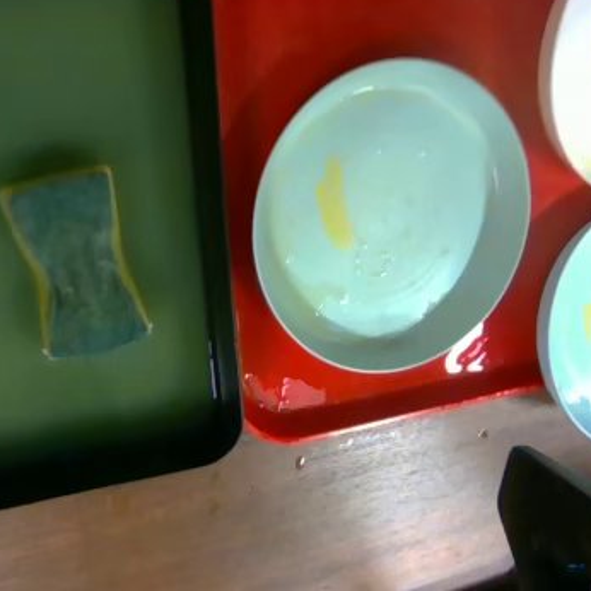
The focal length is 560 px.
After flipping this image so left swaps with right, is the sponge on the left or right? Right
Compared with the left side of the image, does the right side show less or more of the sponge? Less
